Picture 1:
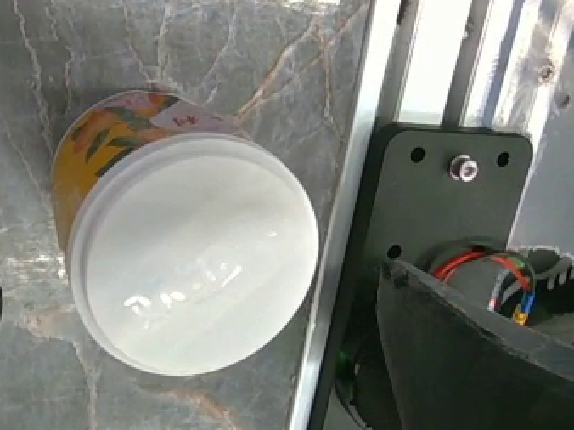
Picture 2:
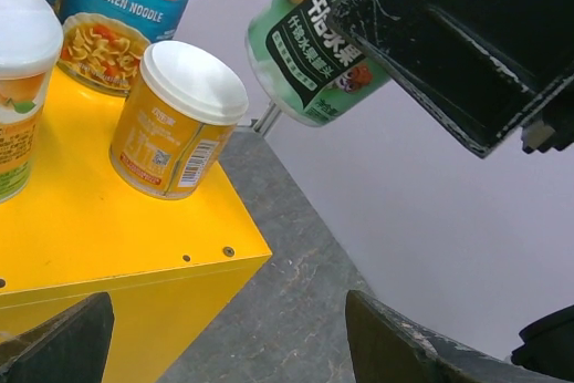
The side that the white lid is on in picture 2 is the left.
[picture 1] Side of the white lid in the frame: left.
